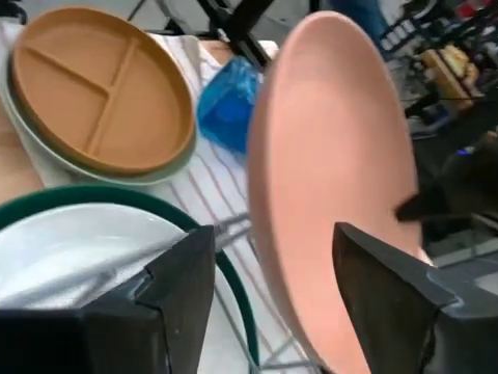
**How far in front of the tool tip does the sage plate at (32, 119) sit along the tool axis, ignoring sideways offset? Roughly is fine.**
19 cm

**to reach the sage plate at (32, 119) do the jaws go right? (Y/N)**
N

